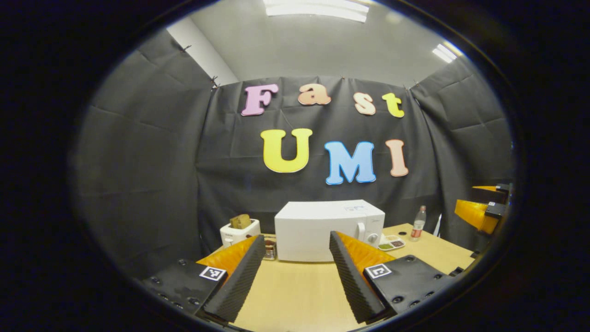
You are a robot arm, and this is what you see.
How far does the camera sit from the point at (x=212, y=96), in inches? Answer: About 42.1in.
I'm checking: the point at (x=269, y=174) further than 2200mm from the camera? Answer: nope
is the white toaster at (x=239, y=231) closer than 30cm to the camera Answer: nope
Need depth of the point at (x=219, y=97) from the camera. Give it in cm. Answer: 109.5cm.
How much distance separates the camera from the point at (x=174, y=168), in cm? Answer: I'd say 69.7cm.
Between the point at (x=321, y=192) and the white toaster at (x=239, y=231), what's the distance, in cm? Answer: Estimated: 58.5cm.
